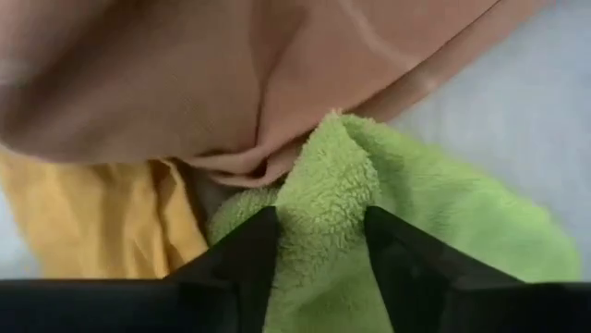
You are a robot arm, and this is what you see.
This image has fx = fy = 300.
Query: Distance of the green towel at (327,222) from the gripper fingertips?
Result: My estimate: 1.6 centimeters.
